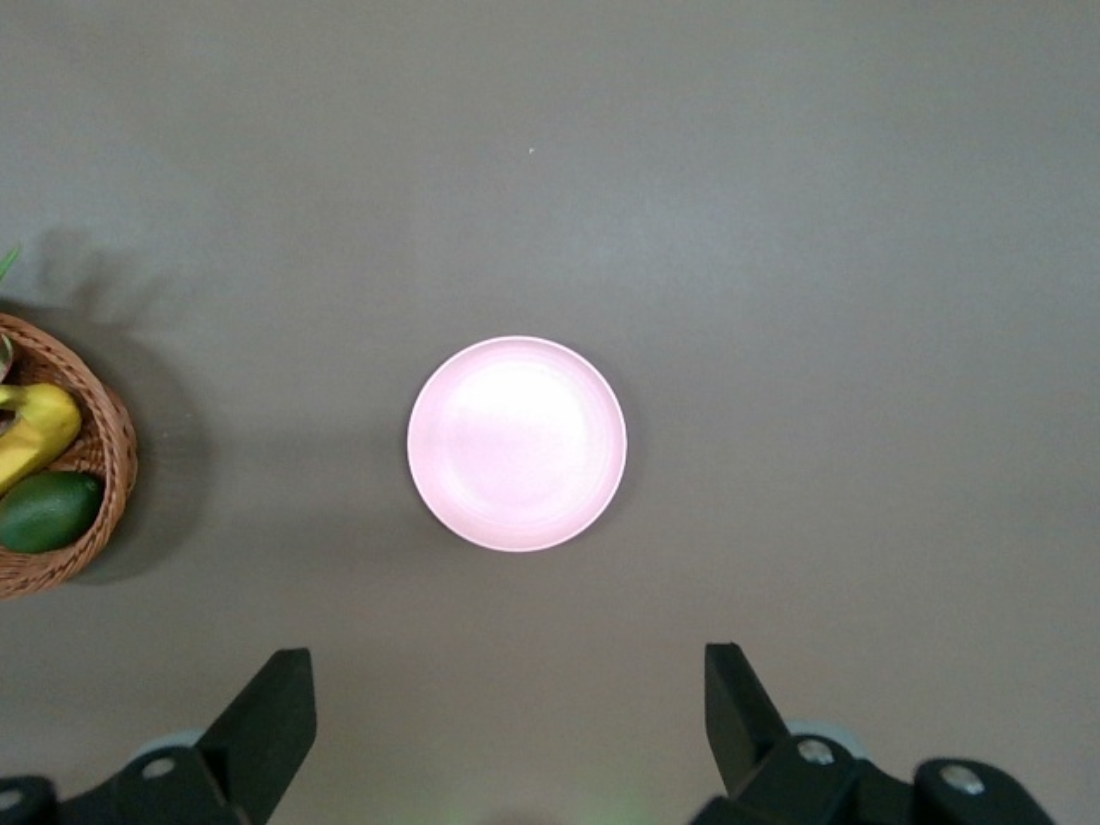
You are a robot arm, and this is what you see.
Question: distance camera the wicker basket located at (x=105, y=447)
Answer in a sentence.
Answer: The depth at the wicker basket located at (x=105, y=447) is 546 millimetres.

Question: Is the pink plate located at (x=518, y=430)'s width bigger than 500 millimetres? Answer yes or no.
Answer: no

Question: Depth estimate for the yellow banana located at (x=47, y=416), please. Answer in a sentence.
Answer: The yellow banana located at (x=47, y=416) is at a depth of 532 millimetres.

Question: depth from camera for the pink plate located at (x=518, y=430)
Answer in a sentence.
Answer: The camera sees the pink plate located at (x=518, y=430) at a depth of 618 millimetres.

